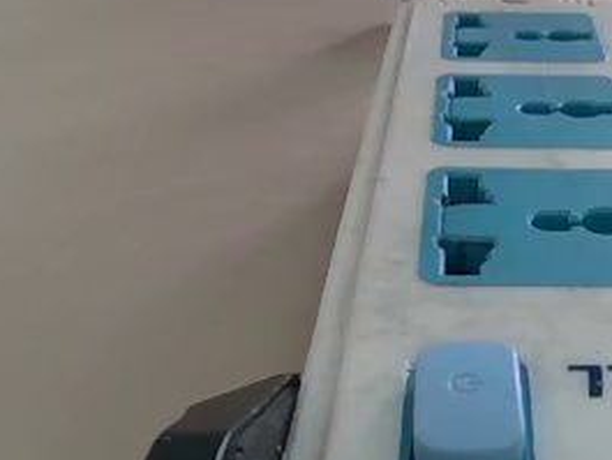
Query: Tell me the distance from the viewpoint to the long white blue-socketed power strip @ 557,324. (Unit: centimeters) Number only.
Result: 10.4
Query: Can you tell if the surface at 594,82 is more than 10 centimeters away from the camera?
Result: yes
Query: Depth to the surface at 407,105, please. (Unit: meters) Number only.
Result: 0.173
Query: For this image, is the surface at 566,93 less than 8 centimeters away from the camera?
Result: no
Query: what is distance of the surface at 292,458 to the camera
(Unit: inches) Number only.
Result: 3.5
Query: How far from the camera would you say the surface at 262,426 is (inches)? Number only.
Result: 3.5
